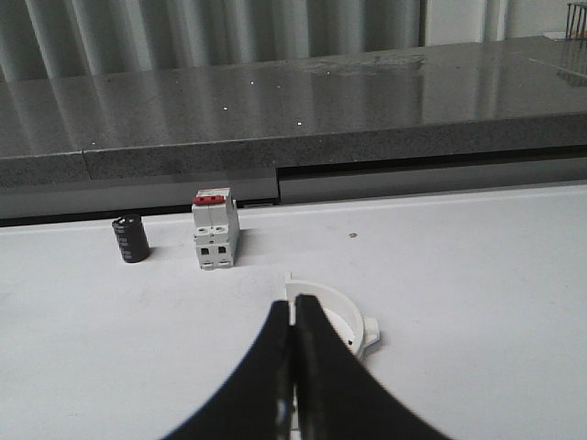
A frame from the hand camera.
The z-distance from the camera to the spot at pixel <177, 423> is 31 centimeters.
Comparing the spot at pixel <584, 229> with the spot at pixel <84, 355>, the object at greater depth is the spot at pixel <584, 229>.
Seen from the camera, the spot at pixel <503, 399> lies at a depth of 31 centimeters.
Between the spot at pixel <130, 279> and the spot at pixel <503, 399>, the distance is 36 centimeters.
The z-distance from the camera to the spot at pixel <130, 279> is 48 centimeters.
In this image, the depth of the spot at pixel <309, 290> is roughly 41 centimeters.
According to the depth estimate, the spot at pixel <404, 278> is 44 centimeters from the camera.
